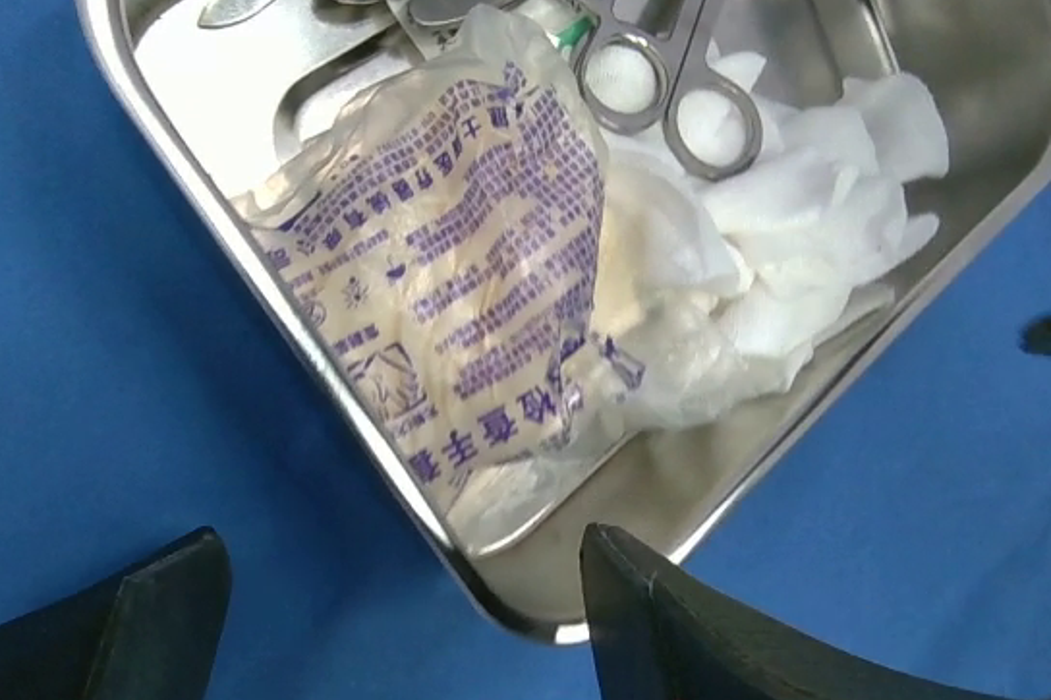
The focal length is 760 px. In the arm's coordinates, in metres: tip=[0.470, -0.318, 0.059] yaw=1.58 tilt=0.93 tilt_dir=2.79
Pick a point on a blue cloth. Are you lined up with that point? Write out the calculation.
Blue cloth: pixel (56, 389)
Spot straight below the gripper: (403, 543)
Error right in the image: about -0.062 m
Error up in the image: about 0.031 m
Image right, in the arm's axes = (cos(yaw), sin(yaw)) = (cos(1.58), sin(1.58)) = (-0.009, 1.000)
Image up, in the arm's axes = (-sin(yaw), cos(yaw)) = (-1.000, -0.009)
Move = error right * image right + error up * image up = -0.062 * (-0.009, 1.000) + 0.031 * (-1.000, -0.009) = (-0.030, -0.062) m
Target = tip + move = (0.470, -0.318) + (-0.030, -0.062) = (0.440, -0.380) m
Length of the move = sqrt((-0.030)^2 + (-0.062)^2) = 0.069 m
Lined up (within 0.02 m)? 0.069 >= 0.02, so no
